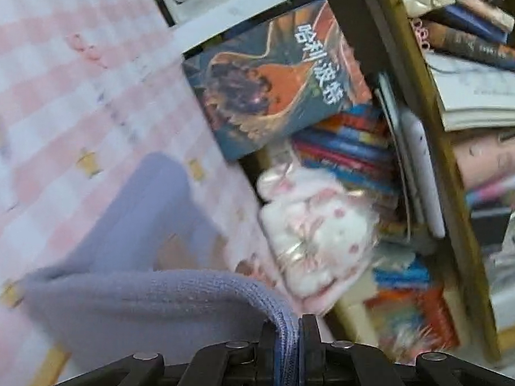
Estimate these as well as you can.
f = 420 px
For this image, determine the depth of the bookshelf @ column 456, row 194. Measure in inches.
26.7

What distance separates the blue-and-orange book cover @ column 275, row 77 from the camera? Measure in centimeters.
57.6

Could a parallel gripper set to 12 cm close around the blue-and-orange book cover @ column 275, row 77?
No

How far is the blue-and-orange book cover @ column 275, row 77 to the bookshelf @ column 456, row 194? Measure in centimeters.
35.6

